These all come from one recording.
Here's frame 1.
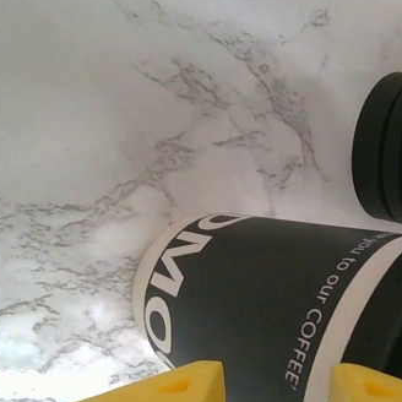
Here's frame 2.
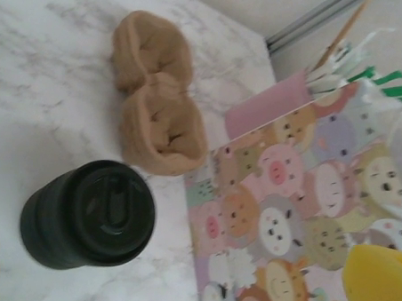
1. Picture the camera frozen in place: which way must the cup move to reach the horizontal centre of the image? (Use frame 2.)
right
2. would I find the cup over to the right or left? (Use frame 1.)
right
